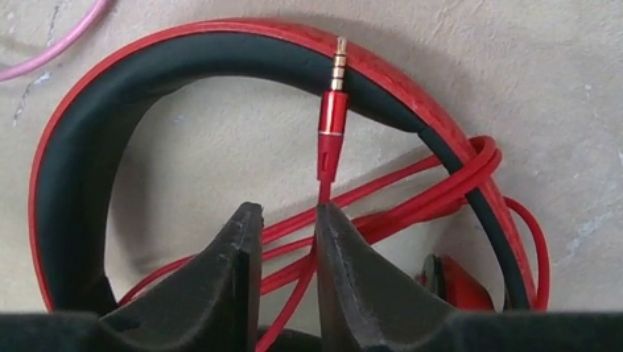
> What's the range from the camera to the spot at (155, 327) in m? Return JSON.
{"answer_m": 0.072}
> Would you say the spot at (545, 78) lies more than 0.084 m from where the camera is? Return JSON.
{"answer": true}
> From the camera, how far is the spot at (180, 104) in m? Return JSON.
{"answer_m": 0.210}
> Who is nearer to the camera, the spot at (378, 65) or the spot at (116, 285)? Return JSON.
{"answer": "spot at (378, 65)"}
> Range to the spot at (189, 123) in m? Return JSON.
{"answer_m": 0.213}
